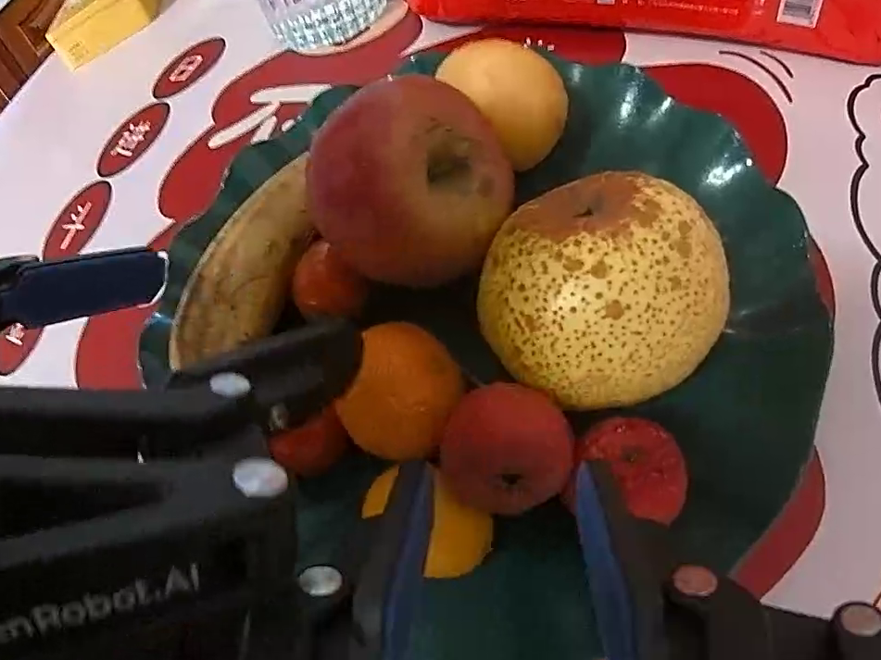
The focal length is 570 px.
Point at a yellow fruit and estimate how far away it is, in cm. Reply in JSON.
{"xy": [602, 296], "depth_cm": 12.8}
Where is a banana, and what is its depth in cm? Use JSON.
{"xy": [236, 288], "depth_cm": 17.1}
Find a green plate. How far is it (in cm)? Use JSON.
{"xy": [509, 622], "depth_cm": 13.4}
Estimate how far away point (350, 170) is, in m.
0.15
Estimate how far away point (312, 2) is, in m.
0.27
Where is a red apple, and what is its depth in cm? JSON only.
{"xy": [407, 171], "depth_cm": 14.4}
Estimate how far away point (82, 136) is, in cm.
29.7
